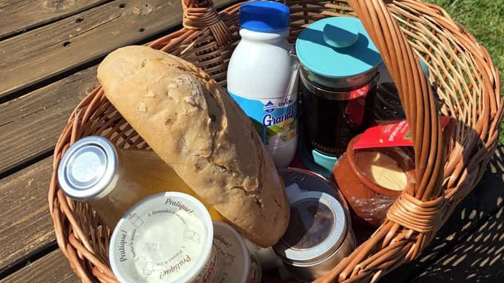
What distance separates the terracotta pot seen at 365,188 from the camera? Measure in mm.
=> about 686mm
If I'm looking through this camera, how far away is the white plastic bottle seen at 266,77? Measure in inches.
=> about 28.1in
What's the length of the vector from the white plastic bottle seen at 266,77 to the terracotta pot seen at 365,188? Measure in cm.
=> about 14.7cm
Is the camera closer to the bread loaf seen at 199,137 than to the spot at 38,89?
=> yes
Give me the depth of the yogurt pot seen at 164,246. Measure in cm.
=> about 56.6cm
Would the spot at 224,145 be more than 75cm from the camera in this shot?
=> no
